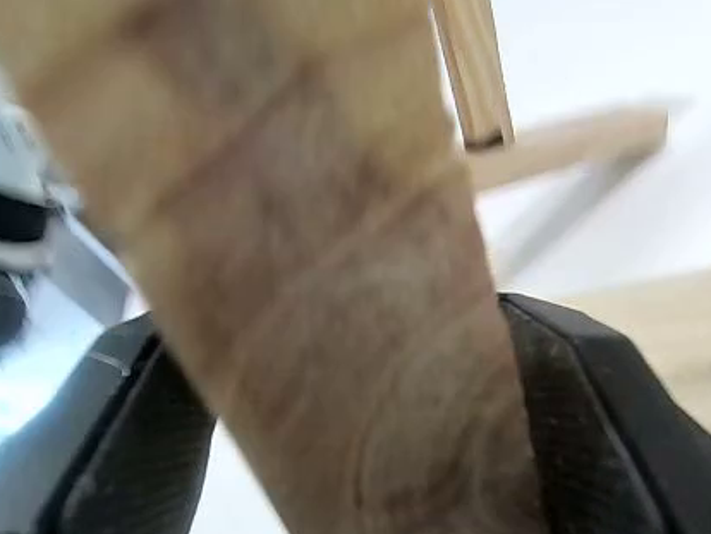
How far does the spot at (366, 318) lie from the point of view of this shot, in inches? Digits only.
2.7

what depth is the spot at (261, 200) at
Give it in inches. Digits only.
2.5

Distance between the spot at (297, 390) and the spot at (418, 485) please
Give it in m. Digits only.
0.024

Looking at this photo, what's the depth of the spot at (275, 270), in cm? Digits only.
6.6

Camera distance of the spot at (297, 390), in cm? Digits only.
7.0

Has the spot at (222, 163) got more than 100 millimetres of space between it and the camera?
nope

